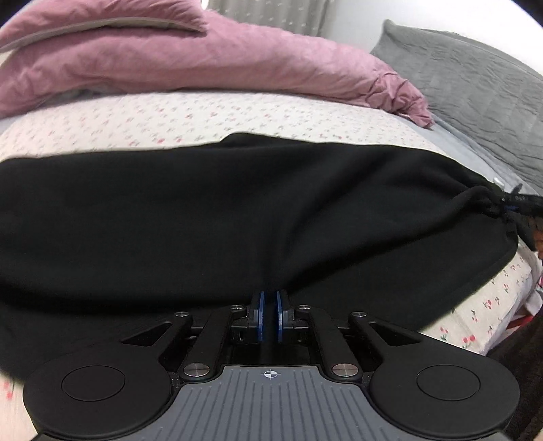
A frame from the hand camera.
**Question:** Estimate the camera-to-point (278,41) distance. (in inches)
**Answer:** 21.9 in.

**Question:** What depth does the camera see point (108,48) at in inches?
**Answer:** 14.3 in.

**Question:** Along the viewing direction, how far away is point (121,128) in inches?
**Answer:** 12.6 in.

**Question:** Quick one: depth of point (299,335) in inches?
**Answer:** 3.9 in.

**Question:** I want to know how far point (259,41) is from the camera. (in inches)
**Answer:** 20.9 in.

